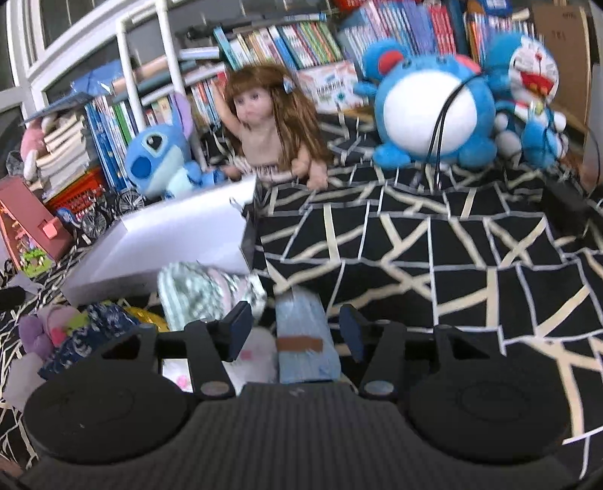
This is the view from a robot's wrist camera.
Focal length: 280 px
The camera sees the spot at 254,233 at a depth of 339 millimetres.
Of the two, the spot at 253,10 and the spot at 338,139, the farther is the spot at 253,10.
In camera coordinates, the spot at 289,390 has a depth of 60 millimetres.
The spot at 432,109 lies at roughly 334 millimetres from the camera.
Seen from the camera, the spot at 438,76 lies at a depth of 323 millimetres.
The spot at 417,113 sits 352 millimetres from the camera.
